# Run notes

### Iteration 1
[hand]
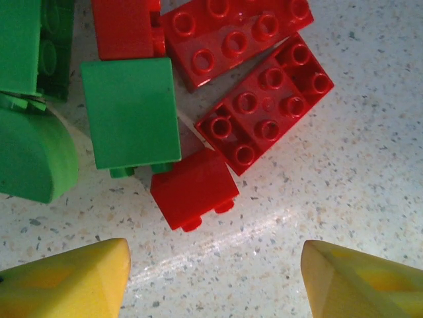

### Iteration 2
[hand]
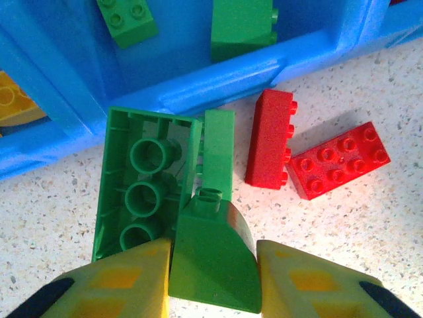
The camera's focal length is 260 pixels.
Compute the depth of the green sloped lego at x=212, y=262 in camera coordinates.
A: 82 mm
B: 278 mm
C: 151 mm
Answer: A
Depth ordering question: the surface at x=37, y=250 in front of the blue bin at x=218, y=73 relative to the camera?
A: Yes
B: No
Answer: B
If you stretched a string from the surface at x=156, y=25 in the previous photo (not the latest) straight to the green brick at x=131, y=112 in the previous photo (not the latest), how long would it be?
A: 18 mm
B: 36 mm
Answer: B
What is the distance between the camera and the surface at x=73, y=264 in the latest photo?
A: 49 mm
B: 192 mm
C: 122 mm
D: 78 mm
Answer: B
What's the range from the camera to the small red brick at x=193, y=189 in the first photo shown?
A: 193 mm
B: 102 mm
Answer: B
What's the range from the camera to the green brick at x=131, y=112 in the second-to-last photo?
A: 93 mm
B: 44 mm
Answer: A
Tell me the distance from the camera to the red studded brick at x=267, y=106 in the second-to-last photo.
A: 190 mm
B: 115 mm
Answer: B
